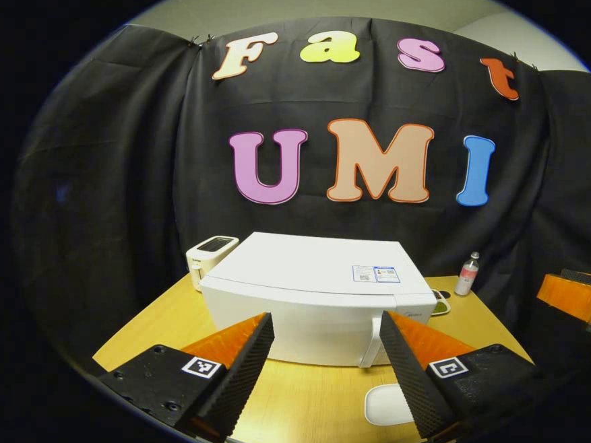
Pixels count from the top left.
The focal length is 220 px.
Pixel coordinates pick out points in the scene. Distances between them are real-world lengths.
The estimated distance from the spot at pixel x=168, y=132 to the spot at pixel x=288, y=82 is 57.0 centimeters.
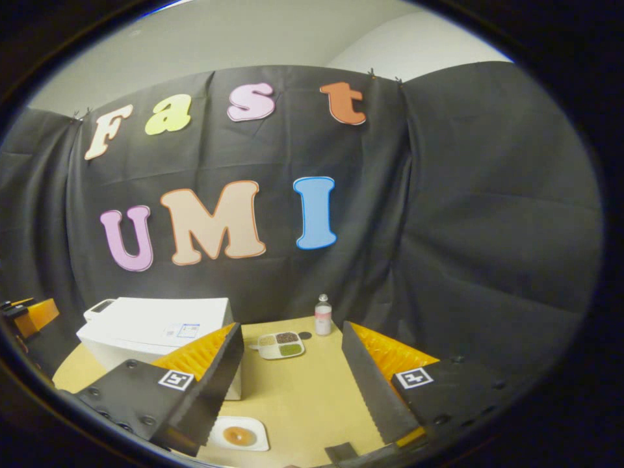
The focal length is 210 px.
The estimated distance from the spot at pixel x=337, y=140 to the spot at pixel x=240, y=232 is 57.4 centimeters.
